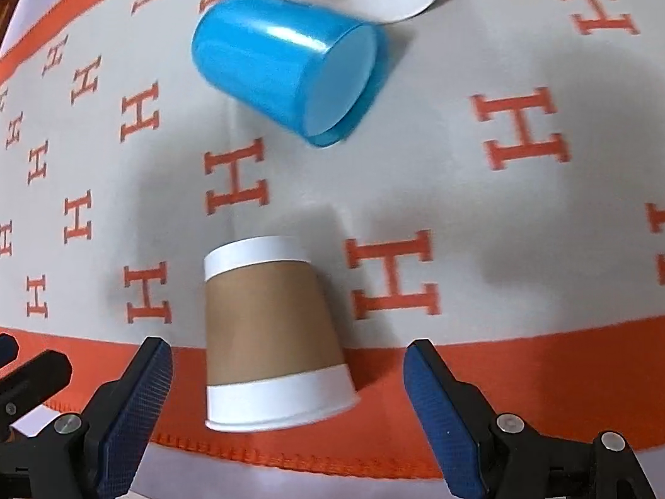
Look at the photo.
Moving your eyes downward from the top of the picture, which do you hit first: the white paper cup seen at 275,358 or the blue plastic cup seen at 310,67?
Answer: the blue plastic cup
Viewed upside down, would the blue plastic cup seen at 310,67 look higher in the photo than the white paper cup seen at 275,358?
Answer: no
